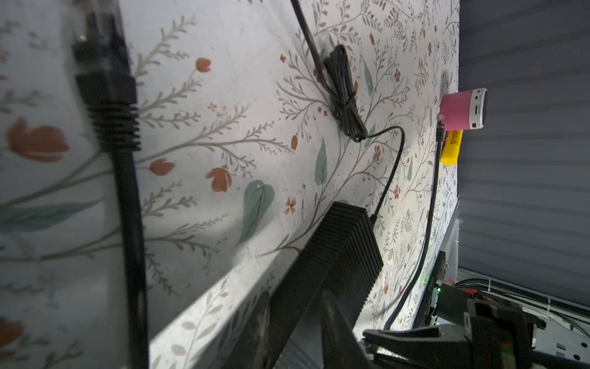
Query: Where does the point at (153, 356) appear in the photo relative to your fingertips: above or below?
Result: Below.
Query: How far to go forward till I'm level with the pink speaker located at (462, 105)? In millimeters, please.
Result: 299mm.
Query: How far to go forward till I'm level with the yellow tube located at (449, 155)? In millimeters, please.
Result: 304mm.
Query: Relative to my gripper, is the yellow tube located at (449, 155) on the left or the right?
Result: Right.
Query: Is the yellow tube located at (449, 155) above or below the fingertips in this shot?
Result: Above.
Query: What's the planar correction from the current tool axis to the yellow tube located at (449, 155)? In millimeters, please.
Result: 294mm to the right, 41mm down.
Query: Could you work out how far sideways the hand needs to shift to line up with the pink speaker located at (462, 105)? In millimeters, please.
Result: 283mm to the right.
